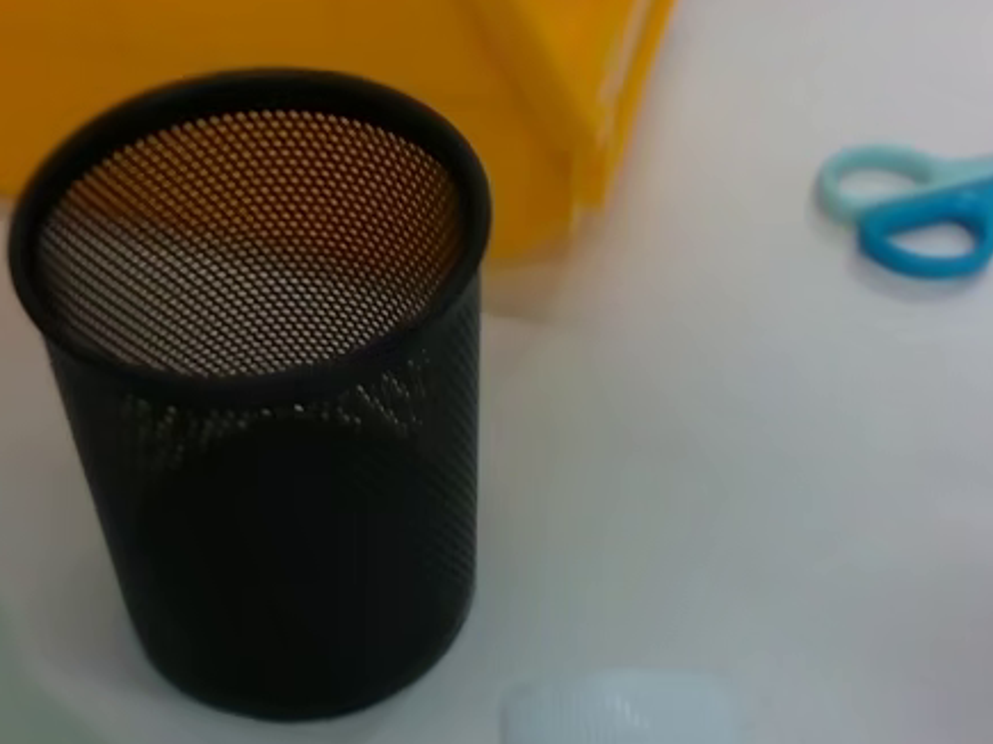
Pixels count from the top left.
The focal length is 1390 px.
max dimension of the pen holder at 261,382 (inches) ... 5.0
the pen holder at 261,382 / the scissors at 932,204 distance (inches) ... 9.3
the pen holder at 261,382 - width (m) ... 0.074
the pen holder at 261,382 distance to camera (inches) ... 8.4
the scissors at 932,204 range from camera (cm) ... 36.6
